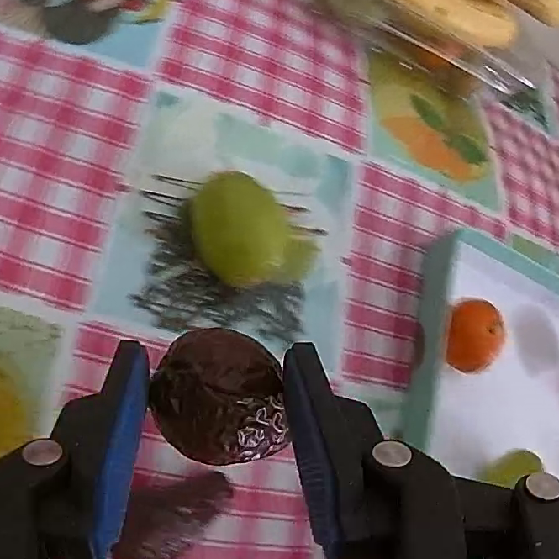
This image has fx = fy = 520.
Q1. Seen from the camera, does the dark wrinkled fruit at (217, 392) have to move closer or farther to get over to the green fruit at (240, 224)?
A1. farther

Q2. To put the dark wrinkled fruit at (217, 392) at the green fruit at (240, 224), which way in the frame must it move? Answer with up or down.
A2. up

Q3. Is the measured width of the green fruit at (240, 224) below 0.98 in?
A3. no

